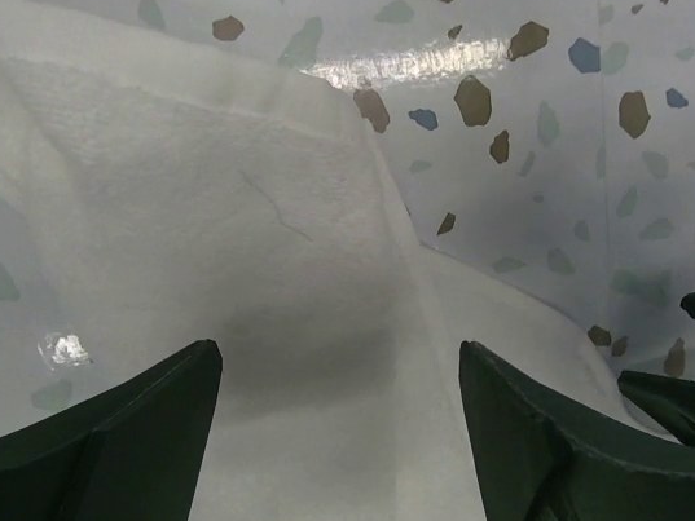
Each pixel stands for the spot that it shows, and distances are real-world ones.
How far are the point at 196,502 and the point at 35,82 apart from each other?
16.7 centimetres

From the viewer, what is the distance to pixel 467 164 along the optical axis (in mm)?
197

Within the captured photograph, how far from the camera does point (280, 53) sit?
177 mm

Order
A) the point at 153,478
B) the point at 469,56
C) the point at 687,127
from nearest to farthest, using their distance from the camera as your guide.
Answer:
the point at 153,478, the point at 469,56, the point at 687,127

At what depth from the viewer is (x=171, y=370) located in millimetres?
117

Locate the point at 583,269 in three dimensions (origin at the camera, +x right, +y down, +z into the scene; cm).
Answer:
(10.2, 0.4, 21.5)

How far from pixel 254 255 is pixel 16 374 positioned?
0.096m

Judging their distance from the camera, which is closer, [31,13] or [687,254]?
[31,13]

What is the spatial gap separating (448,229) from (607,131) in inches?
3.08

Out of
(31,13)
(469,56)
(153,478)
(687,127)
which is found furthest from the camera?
(687,127)

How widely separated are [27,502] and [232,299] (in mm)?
129

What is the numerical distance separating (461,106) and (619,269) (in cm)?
10.3

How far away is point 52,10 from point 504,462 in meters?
0.185

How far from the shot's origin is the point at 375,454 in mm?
217

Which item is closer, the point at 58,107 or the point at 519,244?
the point at 58,107

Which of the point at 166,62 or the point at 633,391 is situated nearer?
the point at 166,62

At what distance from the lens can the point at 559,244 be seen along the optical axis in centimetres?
21.1

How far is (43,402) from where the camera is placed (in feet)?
0.618

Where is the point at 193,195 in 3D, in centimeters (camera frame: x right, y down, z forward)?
(-5.5, -2.3, 18.2)

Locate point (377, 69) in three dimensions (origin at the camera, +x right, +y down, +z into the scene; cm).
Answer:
(1.1, -6.9, 18.3)

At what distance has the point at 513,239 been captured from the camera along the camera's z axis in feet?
0.677

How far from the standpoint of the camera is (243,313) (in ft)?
0.637

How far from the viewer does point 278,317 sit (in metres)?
0.197
